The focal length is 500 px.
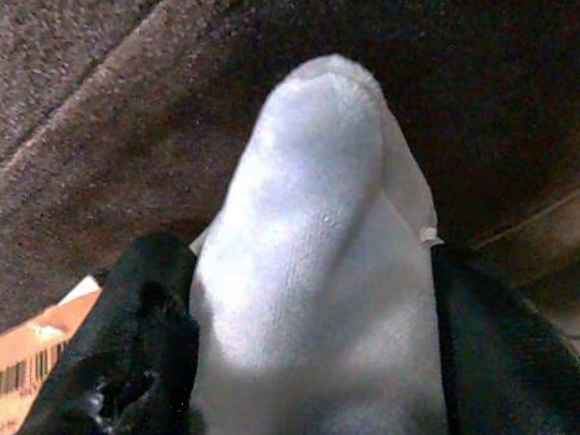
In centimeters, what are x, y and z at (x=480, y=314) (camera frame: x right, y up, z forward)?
(2.7, -1.4, 7.2)

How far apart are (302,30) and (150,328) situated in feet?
0.175

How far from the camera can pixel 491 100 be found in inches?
4.38

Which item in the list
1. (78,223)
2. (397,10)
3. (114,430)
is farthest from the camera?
(78,223)

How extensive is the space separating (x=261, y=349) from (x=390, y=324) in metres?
0.019

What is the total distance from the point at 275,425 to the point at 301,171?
3.5 centimetres

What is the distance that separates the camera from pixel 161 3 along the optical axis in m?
0.077

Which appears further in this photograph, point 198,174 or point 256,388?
point 198,174

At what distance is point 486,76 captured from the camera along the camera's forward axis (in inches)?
4.13

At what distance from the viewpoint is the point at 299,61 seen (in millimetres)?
87

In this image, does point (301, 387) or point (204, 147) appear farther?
point (204, 147)

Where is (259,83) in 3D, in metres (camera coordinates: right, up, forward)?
(-0.006, 0.024, 0.088)

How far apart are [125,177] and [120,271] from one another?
0.030 metres

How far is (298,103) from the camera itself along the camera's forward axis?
0.073 metres

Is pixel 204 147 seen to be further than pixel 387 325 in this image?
Yes

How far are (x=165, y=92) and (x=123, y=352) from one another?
46mm

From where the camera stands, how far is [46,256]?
121 mm

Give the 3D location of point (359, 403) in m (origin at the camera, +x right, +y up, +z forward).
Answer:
(0.009, -0.025, 0.068)

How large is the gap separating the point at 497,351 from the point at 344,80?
0.043m

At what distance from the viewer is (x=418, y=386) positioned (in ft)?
0.232

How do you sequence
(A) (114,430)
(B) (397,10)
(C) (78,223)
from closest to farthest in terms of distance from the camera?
1. (A) (114,430)
2. (B) (397,10)
3. (C) (78,223)

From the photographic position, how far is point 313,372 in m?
0.068

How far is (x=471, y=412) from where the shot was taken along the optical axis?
6.7 cm
